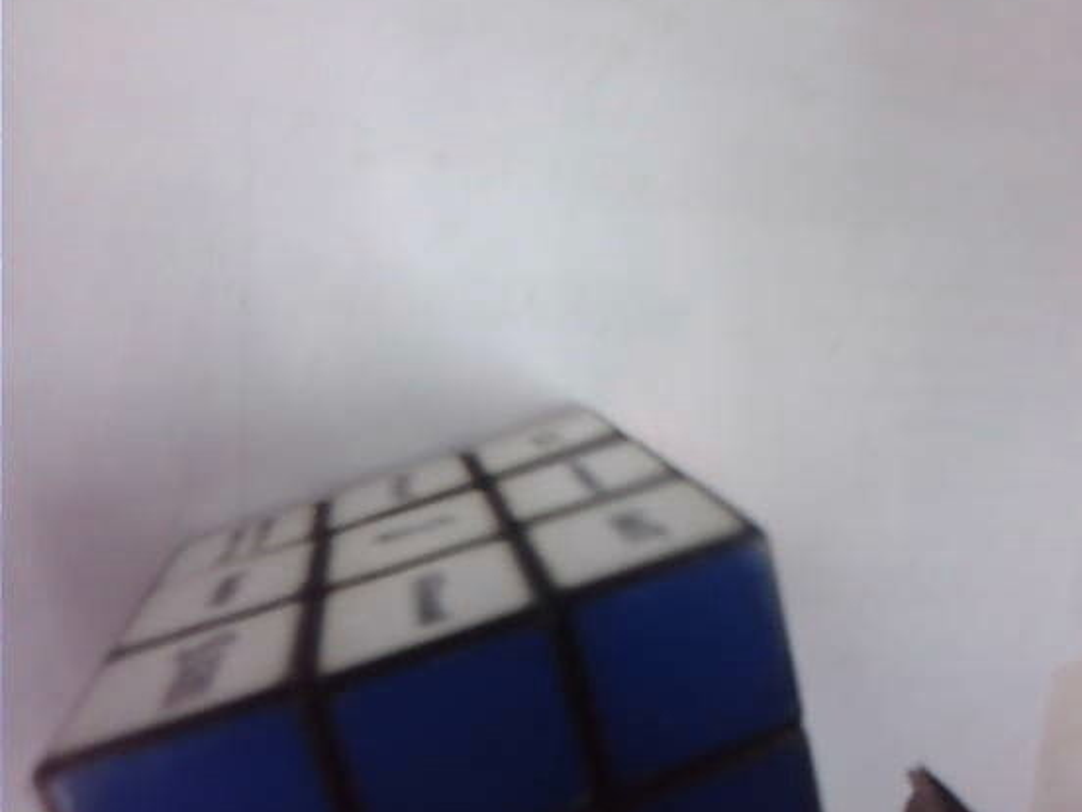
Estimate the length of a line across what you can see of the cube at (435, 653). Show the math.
Actual size ≈ 6.2 cm
Edge pixels: (112, 653), (788, 653)
Apparent size = 788 - 112 = 676 px
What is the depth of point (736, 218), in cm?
12.5
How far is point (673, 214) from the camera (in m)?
0.122
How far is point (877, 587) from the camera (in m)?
0.145
